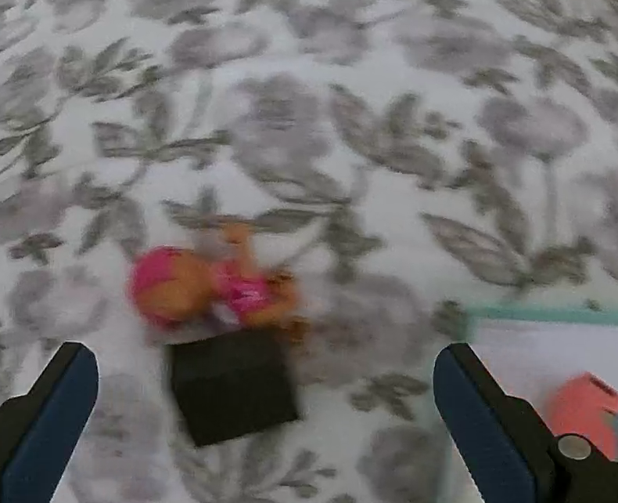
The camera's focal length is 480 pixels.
**Quick one: depth of the spot at (283,119), in cm?**
Roughly 27 cm.

**Quick one: depth of the spot at (583,87), in cm?**
Roughly 27 cm.

**Quick one: depth of the spot at (384,323), in cm?**
Roughly 22 cm.

**Quick one: depth of the spot at (98,136), in cm?**
Roughly 27 cm.

